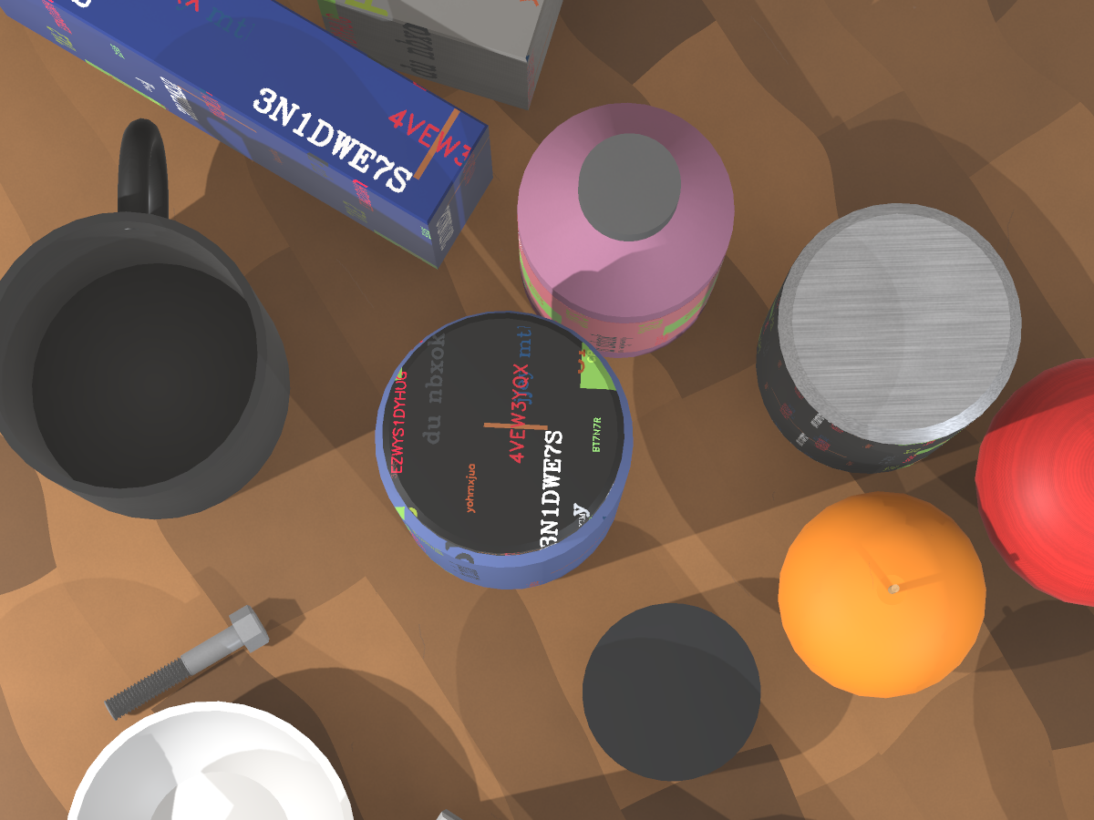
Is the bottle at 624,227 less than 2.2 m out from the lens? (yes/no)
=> Yes.
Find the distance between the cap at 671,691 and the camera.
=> It's roughly 1.047 m from the lens.
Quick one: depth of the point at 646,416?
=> I'd estimate 1.078 m.
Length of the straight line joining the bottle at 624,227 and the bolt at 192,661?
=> Straight line: 0.230 m.
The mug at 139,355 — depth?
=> Estimated at 1.076 m.
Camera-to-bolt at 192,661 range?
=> Roughly 1.060 m from the viewpoint.
